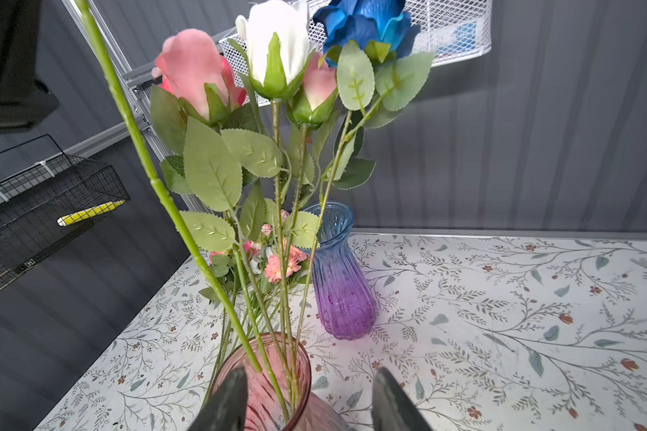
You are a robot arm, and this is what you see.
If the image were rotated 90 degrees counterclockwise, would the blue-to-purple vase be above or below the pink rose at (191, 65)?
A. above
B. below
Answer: A.
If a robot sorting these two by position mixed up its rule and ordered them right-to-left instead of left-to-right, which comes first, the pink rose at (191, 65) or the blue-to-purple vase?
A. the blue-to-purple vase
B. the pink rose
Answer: A.
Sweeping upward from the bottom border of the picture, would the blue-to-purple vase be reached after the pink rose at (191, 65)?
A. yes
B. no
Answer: B.
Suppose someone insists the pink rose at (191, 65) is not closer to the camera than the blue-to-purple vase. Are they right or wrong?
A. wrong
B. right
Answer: A.
